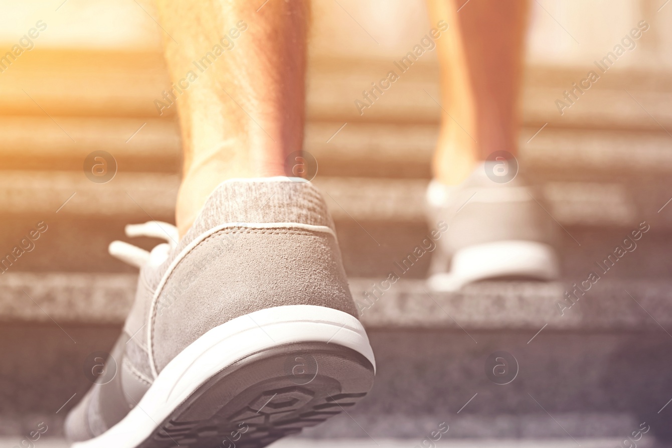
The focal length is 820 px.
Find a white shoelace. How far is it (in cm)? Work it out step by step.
Location: (140, 253)
Edge pixels: (109, 254), (177, 234)
Apparent span = sqrt((177 - 109)^2 + (254 - 234)^2) = 71 px
Real span ≈ 3.9 cm
Distance = focal length * real span / apparent span = 820 * 3.9 / 71 = 45.0 cm
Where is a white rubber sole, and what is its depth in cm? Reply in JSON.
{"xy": [214, 362], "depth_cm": 37.5}
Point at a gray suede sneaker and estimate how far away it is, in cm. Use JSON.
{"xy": [226, 338], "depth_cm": 37.7}
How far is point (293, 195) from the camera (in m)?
0.402
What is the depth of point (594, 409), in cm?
62.6
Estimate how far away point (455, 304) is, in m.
0.602
